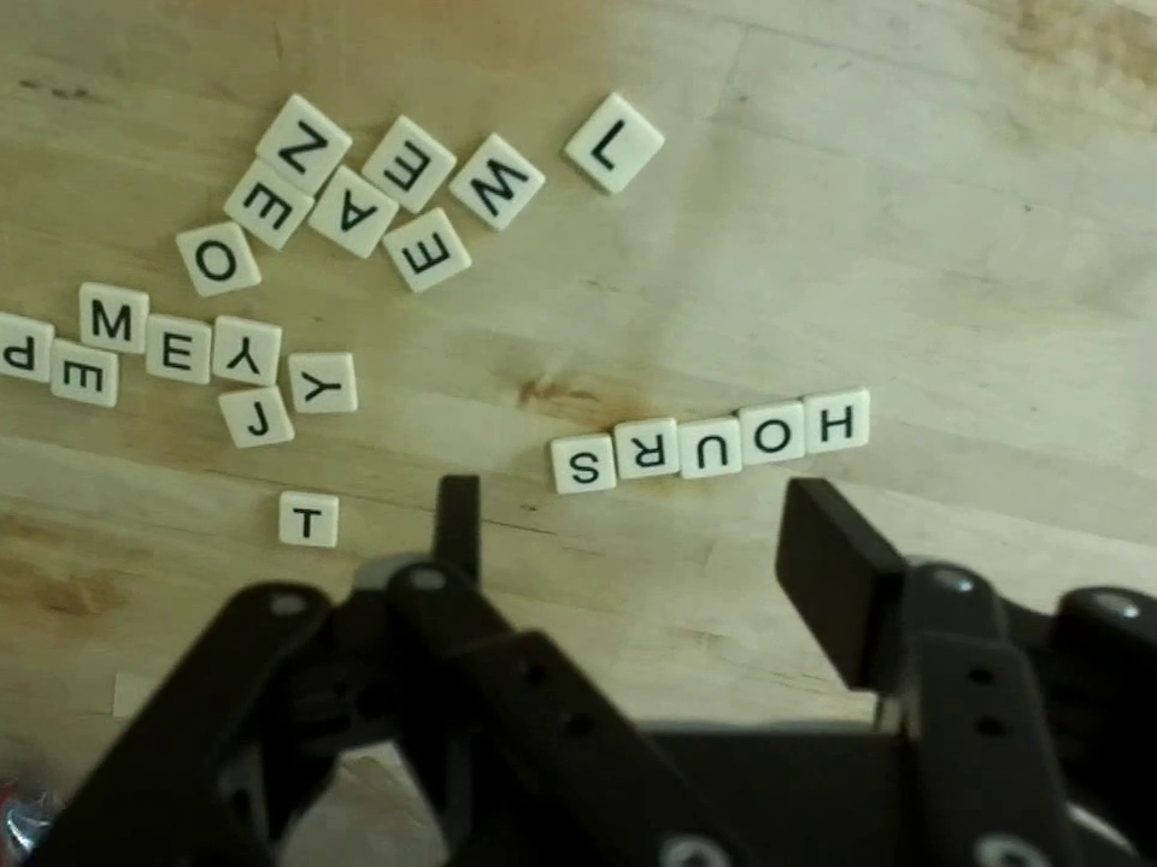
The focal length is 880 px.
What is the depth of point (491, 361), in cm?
25.8
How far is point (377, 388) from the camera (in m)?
0.264
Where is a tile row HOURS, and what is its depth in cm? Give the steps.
Pixel: (710, 447)
Endpoints: (552, 466), (870, 420)
Apparent size = sqrt((870 - 552)^2 + (466 - 420)^2) = 321 px
Real size ≈ 9.4 cm
Distance = focal length * real size / apparent size = 880 * 9.4 / 321 = 25.8 cm
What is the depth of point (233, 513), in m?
0.288
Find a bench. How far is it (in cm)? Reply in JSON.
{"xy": [920, 265], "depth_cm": 24.1}
